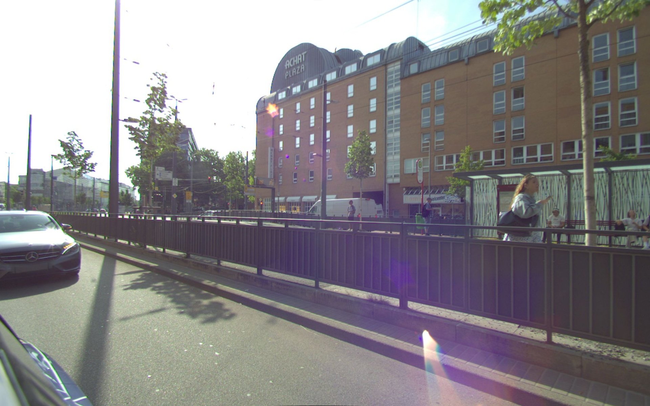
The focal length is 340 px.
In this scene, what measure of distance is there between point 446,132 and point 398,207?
10.2 metres

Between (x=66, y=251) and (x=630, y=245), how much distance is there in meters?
9.69

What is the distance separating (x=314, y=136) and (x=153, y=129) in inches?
1627

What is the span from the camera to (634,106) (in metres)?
27.6

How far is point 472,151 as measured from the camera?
114ft

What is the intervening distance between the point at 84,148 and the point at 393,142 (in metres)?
31.6

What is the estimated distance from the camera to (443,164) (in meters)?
36.9

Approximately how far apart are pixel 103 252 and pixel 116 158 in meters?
4.54

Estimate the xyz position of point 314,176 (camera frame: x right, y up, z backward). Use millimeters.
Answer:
(-817, 3721, -51154)

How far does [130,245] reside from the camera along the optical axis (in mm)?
10735

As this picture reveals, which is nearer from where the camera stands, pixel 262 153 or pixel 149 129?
pixel 149 129

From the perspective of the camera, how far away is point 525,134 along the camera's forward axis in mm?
31186

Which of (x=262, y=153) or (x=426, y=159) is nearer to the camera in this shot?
(x=426, y=159)

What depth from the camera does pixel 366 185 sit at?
44.1m

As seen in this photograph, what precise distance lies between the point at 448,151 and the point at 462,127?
2692 millimetres

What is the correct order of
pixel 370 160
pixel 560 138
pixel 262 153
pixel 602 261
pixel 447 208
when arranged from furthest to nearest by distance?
pixel 262 153, pixel 447 208, pixel 560 138, pixel 370 160, pixel 602 261

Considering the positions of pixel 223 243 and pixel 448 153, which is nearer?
pixel 223 243

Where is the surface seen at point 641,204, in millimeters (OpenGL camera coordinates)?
(10825, -96, -11362)

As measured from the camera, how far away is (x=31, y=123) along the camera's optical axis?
30980 mm

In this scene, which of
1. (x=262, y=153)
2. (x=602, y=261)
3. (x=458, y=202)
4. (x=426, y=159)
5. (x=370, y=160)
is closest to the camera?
(x=602, y=261)

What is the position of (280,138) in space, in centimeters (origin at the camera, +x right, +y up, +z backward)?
(-666, 1053, -5749)

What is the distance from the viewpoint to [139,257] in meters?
9.22

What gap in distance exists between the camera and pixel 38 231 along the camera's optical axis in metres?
7.93
